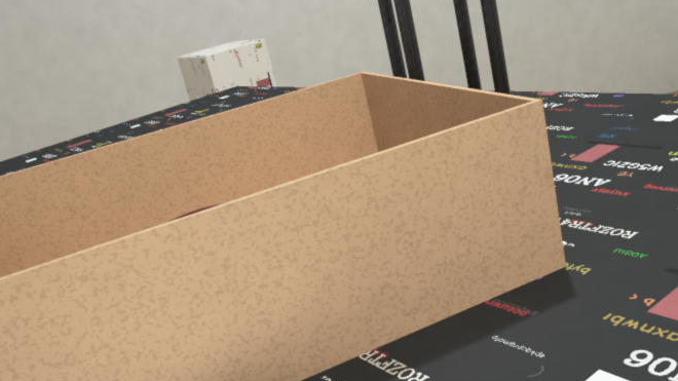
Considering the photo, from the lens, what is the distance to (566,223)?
1.808ft

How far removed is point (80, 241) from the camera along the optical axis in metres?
0.656

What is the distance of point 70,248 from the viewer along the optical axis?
0.654m

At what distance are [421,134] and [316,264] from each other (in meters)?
0.246

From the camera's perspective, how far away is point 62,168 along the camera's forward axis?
2.091 ft

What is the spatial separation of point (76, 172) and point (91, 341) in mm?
298

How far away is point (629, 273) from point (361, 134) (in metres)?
0.342

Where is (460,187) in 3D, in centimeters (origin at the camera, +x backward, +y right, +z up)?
(-44.1, 7.6, 0.2)

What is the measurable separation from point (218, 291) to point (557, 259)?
233mm

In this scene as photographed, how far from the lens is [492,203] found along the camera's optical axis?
45.2 centimetres

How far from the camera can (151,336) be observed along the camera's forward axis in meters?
0.391

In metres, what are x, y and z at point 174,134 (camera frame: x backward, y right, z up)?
(-0.665, -0.153, 0.053)

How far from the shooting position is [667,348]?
14.67 inches

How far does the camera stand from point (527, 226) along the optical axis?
46.6cm

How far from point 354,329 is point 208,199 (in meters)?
0.298

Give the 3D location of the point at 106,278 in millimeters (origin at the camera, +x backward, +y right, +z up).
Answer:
(-375, -121, -46)

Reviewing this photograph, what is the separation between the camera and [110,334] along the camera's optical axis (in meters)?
0.382
